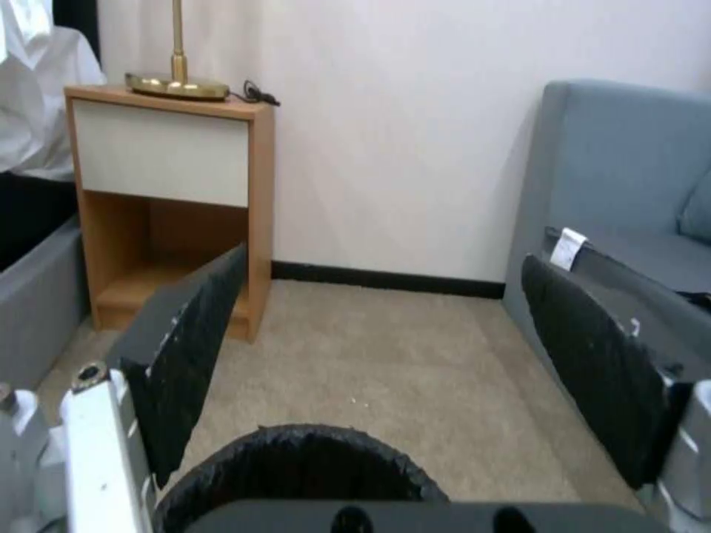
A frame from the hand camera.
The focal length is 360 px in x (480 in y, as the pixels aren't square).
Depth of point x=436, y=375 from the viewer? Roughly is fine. 93 cm
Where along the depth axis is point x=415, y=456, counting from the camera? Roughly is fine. 72 cm
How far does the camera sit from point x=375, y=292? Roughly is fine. 123 cm
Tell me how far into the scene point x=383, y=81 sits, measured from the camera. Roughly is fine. 110 cm
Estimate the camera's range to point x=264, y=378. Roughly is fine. 84 cm
